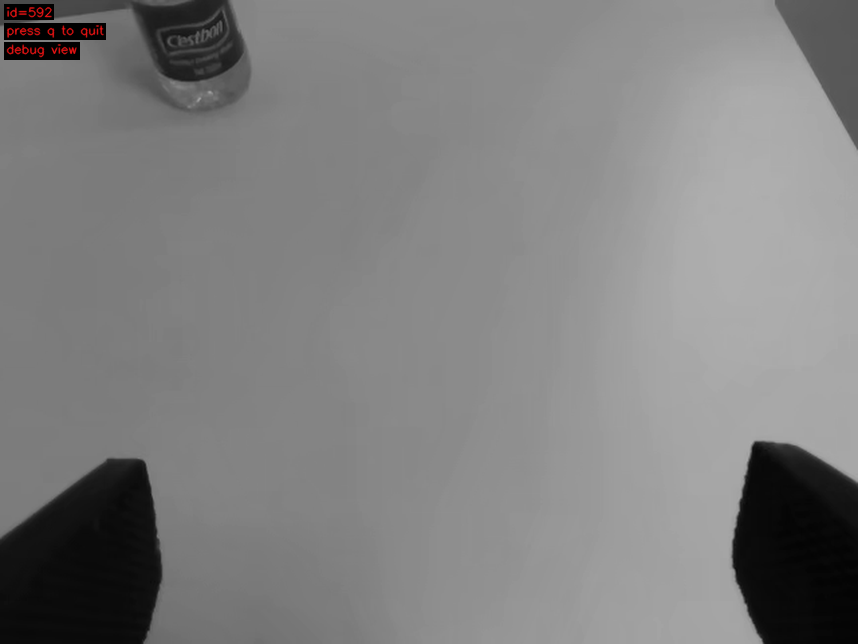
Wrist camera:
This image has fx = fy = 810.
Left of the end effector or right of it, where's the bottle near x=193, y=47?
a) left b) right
a
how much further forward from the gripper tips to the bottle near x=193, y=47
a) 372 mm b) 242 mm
a
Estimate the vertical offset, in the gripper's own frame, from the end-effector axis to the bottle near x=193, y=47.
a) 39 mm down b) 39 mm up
b
